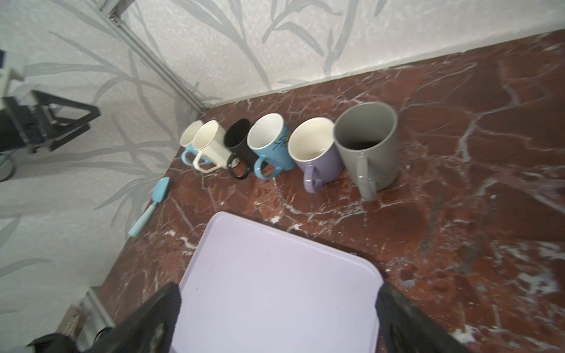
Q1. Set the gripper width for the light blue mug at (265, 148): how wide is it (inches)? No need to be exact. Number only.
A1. 3

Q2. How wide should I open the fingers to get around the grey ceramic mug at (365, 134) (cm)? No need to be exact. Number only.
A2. 8

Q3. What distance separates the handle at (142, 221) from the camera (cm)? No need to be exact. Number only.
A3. 64

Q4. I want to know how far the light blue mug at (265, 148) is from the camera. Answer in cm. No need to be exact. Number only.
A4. 37

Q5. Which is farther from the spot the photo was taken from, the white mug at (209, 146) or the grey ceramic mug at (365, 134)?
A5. white mug

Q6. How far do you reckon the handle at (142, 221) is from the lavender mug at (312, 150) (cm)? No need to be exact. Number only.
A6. 58

